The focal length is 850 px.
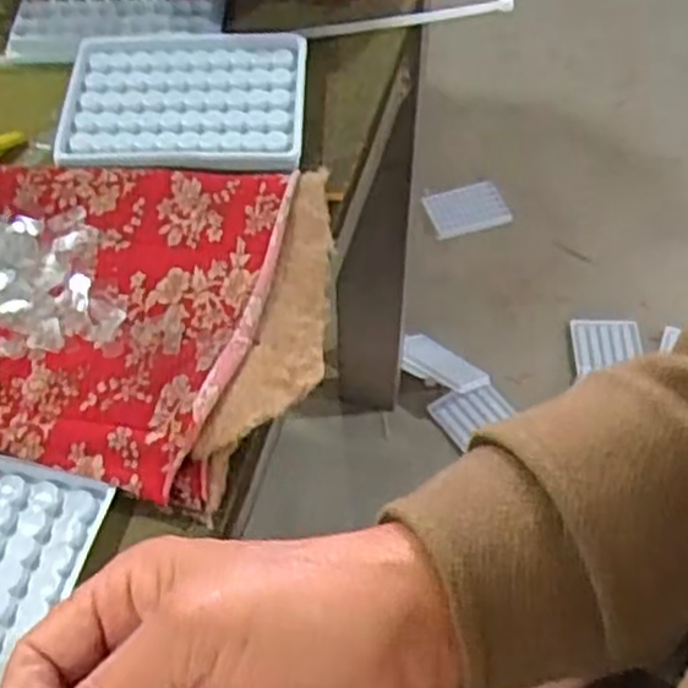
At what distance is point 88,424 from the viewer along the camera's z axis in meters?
0.35

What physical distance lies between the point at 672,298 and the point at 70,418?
1.12 m

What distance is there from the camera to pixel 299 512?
42.29 inches

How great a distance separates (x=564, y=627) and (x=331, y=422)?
34.69 inches

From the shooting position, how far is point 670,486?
26.4 centimetres

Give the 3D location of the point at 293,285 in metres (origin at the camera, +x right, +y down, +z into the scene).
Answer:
(-0.023, -0.027, 0.391)

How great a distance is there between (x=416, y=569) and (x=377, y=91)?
1.025 feet

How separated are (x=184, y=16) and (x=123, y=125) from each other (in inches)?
3.82

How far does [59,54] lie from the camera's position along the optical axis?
1.648ft

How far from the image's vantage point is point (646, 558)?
266 millimetres

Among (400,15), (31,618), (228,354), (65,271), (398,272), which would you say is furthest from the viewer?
(398,272)

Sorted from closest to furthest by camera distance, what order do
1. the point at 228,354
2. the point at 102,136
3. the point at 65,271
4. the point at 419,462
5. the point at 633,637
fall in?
1. the point at 633,637
2. the point at 228,354
3. the point at 65,271
4. the point at 102,136
5. the point at 419,462

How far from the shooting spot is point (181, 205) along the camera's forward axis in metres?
0.42

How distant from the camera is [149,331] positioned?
1.256ft

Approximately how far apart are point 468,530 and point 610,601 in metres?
0.05

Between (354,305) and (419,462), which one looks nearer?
(354,305)

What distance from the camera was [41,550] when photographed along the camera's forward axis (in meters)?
0.34

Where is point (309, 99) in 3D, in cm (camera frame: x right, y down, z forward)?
(-1.9, -13.4, 47.1)

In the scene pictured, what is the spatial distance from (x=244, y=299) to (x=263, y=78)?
0.15 meters

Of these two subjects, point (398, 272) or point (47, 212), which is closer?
point (47, 212)

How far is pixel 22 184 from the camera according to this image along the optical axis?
1.399 ft

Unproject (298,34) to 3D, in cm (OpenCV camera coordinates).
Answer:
(-2.6, -17.2, 47.8)

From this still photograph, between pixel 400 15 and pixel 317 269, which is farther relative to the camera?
pixel 400 15
